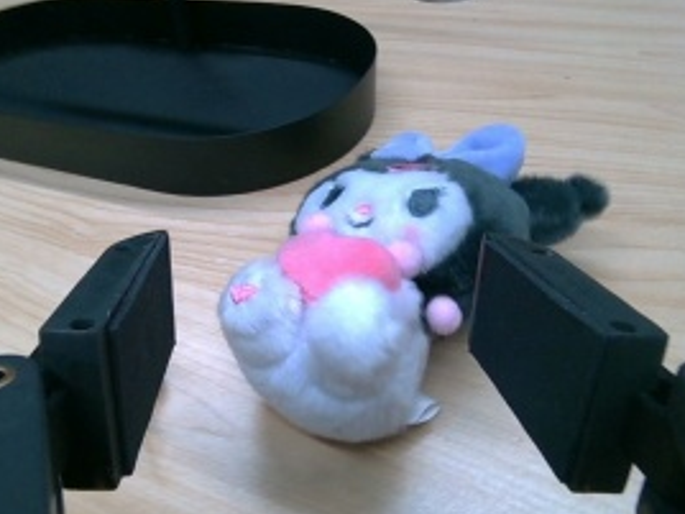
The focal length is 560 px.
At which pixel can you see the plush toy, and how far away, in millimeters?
(338, 356), 128 millimeters

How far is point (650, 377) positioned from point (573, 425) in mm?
11

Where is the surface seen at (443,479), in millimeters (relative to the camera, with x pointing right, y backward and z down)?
(26, -152, 59)

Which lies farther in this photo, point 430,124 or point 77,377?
point 430,124

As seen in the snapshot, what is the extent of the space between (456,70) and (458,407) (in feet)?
0.733

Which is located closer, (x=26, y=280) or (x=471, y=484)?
(x=471, y=484)

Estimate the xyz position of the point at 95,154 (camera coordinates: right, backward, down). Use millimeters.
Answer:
(-115, -247, -48)

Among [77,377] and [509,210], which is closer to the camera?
[77,377]

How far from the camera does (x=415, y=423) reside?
0.516 feet

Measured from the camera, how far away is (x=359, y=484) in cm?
15.1

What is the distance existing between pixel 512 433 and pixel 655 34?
0.296 m

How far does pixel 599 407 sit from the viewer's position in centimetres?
7.6

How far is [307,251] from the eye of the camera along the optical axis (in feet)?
0.469

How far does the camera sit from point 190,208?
9.44 inches

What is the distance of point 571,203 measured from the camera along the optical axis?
0.187 metres

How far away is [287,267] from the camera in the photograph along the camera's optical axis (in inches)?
5.56

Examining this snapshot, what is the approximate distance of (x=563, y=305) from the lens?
0.080m

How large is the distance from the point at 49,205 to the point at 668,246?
10.11 inches
